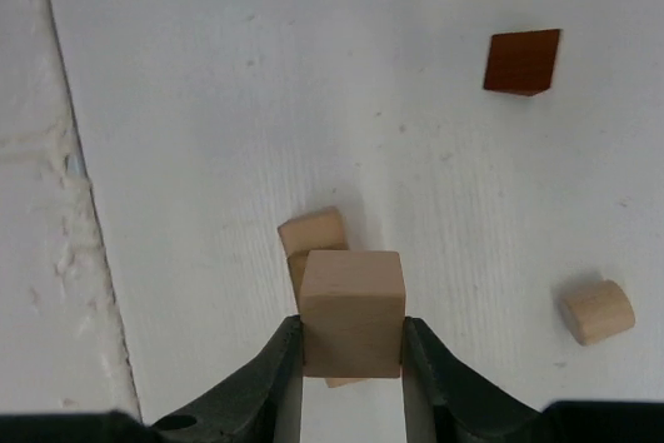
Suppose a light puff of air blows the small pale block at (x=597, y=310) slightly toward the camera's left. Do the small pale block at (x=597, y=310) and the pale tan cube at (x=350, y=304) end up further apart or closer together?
Closer together
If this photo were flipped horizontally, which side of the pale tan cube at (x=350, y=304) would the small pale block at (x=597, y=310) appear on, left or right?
Left
